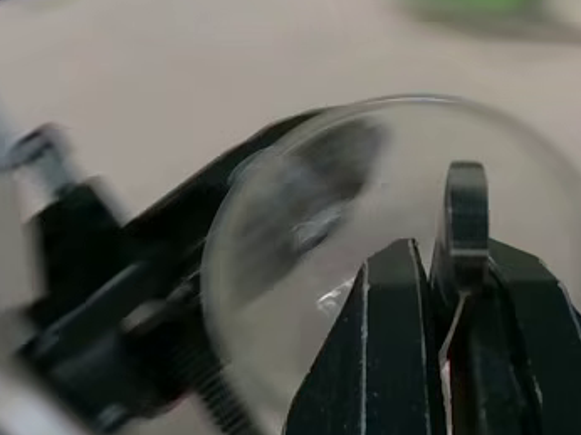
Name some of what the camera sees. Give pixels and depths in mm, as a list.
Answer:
- spoon (465, 219): 70 mm

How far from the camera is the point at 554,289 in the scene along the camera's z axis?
0.239ft

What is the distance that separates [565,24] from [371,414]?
336 millimetres

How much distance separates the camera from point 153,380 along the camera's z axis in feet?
0.53

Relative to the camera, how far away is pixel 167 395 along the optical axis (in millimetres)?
163

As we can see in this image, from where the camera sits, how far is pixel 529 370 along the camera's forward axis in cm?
6.3

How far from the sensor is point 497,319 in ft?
0.24

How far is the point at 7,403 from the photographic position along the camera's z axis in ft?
0.49

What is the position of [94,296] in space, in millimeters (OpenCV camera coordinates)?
(-43, 17, 152)

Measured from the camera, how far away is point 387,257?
82 millimetres

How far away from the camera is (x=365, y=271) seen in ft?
0.26

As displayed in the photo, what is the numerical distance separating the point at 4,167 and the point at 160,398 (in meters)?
0.07

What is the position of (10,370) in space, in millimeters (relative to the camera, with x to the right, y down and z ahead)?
(-58, 32, 147)
